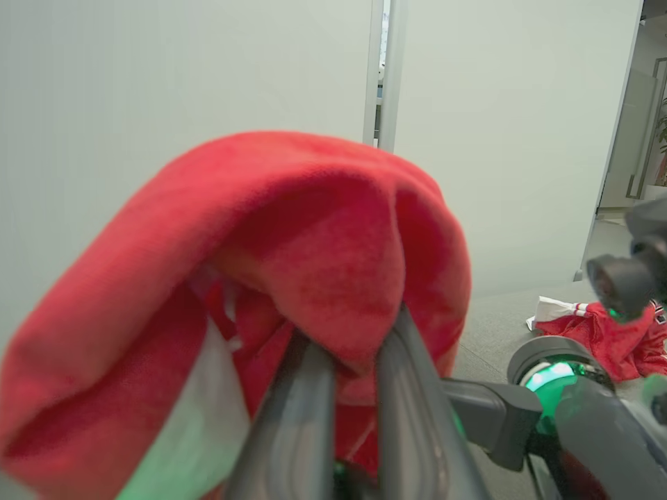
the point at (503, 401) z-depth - 121 mm
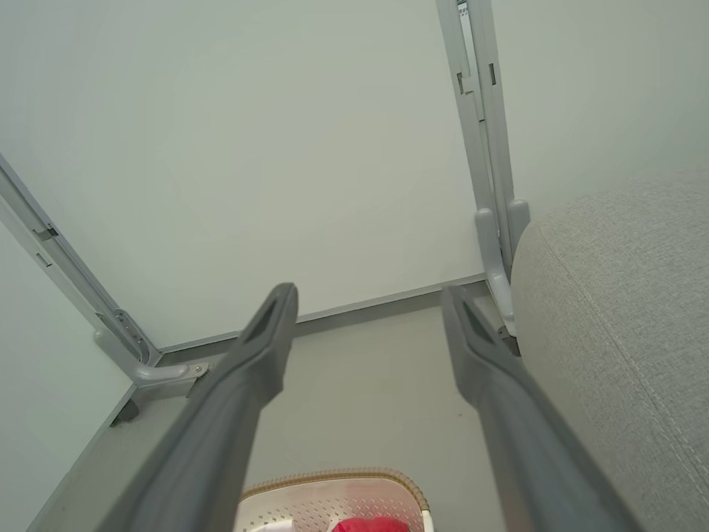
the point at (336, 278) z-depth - 905 mm
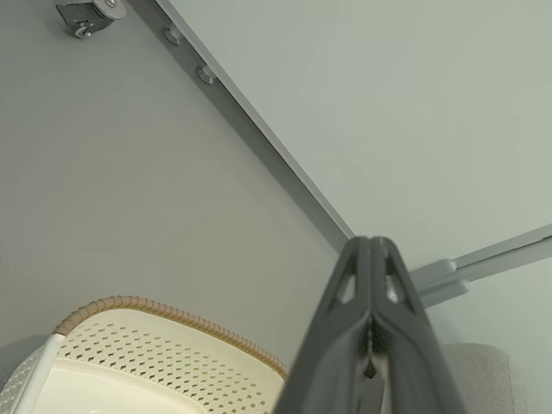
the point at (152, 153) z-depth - 743 mm
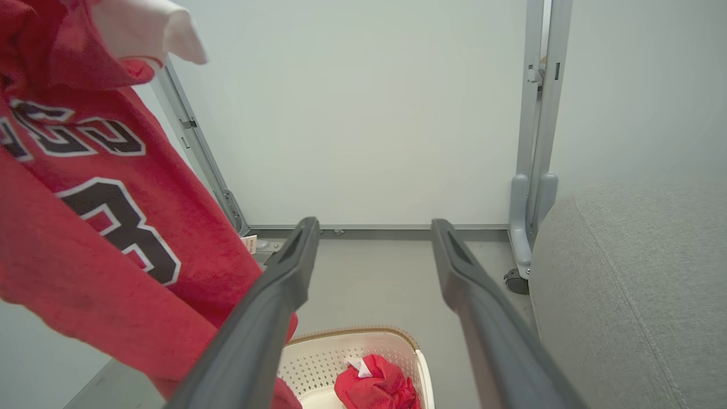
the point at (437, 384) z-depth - 558 mm
